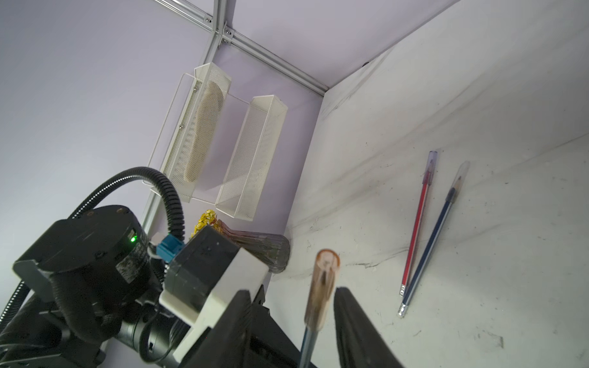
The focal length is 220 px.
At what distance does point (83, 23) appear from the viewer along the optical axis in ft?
1.77

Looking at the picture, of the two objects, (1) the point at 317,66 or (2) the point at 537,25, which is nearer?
(2) the point at 537,25

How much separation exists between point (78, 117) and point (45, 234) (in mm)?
573

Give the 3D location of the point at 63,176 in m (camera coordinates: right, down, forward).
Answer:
(-0.586, -0.018, 0.537)

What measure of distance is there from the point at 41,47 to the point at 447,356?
964mm

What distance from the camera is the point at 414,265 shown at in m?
0.30

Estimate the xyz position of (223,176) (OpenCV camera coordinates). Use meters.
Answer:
(-0.224, -0.023, 0.676)

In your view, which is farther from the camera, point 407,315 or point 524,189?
point 407,315

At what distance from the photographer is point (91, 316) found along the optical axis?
0.15 metres

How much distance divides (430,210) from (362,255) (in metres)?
0.14

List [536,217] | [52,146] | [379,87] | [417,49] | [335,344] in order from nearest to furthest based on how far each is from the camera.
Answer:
[536,217]
[335,344]
[417,49]
[379,87]
[52,146]

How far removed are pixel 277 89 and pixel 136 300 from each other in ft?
2.29

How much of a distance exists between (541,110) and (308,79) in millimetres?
635

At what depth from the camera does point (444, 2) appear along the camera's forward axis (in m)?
0.39

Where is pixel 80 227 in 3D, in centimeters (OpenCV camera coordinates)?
(-16.0, 3.0, 15.9)

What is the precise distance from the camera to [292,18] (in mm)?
550

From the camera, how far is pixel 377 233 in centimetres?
37.3

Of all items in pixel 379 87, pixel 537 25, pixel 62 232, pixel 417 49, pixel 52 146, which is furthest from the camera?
pixel 52 146

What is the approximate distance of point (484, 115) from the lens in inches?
10.84

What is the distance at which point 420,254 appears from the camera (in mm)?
297

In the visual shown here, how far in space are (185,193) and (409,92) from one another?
534mm

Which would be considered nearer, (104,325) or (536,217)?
(104,325)

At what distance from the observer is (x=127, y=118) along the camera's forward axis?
22.82 inches
